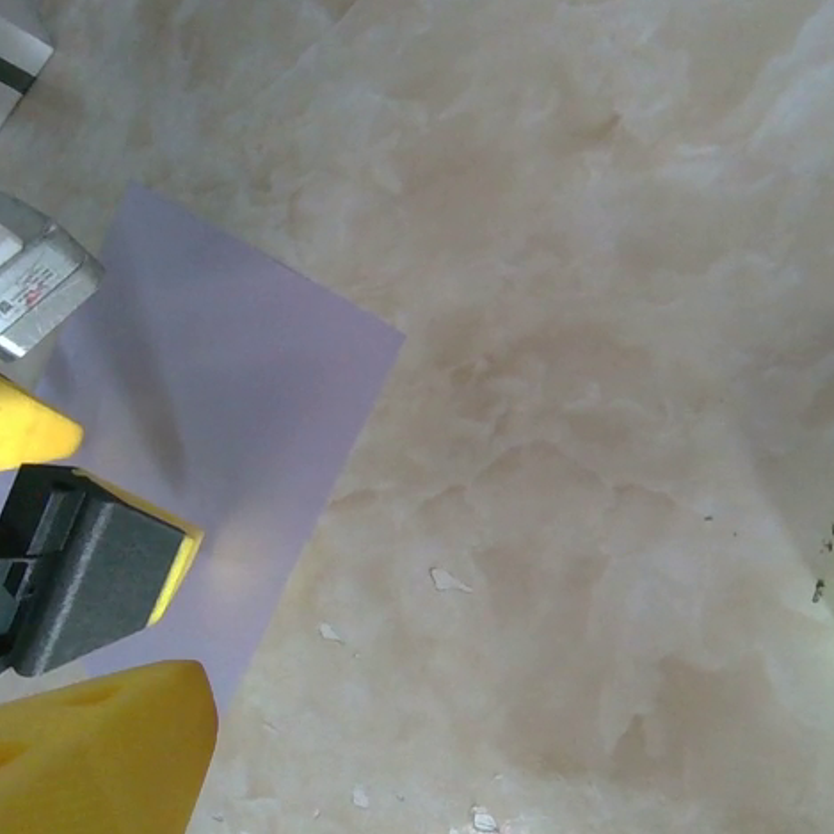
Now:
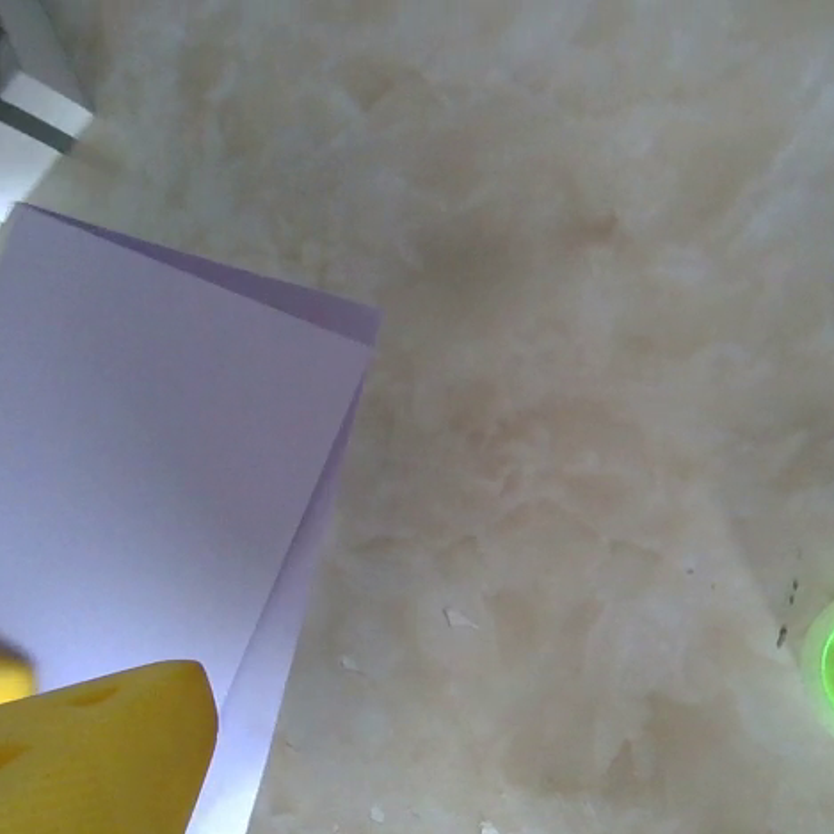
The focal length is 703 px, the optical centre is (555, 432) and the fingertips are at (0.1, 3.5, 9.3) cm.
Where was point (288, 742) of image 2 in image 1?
[265, 719]
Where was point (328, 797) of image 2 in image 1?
[307, 779]
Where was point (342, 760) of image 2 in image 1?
[322, 738]
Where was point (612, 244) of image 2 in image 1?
[613, 146]
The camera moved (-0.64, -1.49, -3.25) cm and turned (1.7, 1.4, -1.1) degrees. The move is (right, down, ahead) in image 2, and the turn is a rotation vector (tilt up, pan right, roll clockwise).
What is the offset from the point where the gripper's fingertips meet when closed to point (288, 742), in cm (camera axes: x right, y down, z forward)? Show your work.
Match in image 1: (265, 719)
Lens distortion: small
Without the rotation = (265, 719) rotated by (-1.7, -1.4, 1.1) degrees = (235, 741)
Parallax in x = 235 − 288 = -53 px
Pixels from centre = 235 − 555 = -320 px
Depth = (focal length × move right − pixels from centre × move ahead) ÷ parallax = (703 × (-0.64) − (-320) × (-3.25)) ÷ (-53) = (-449.92 − 1040) ÷ (-53) = -1489.92 ÷ (-53) = 28.1 cm
Right of the camera ≈ -10.8 cm
Down from the camera ≈ 12.5 cm
Offset = (right, down, depth) − fingertips = (-10.8, 12.5, 28.1) − (0.1, 3.5, 9.3) = (-10.9, 9.0, 18.8) cm
Between the fingers? no
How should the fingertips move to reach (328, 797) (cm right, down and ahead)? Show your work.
Match in image 1: (307, 779)
Lens distortion: small
Without the rotation = (307, 779) rotated by (-1.7, -1.4, 1.1) degrees = (277, 804)
Parallax in x = 277 − 328 = -51 px
Pixels from centre = 277 − 555 = -278 px
Depth = (focal length × move right − pixels from centre × move ahead) ÷ parallax = (703 × (-0.64) − (-278) × (-3.25)) ÷ (-51) = (-449.92 − 903.5) ÷ (-51) = -1353.42 ÷ (-51) = 26.5 cm
Right of the camera ≈ -8.7 cm
Down from the camera ≈ 13.9 cm
Offset = (right, down, depth) − fingertips = (-8.7, 13.9, 26.5) − (0.1, 3.5, 9.3) = (-8.8, 10.4, 17.2) cm
Between the fingers? no
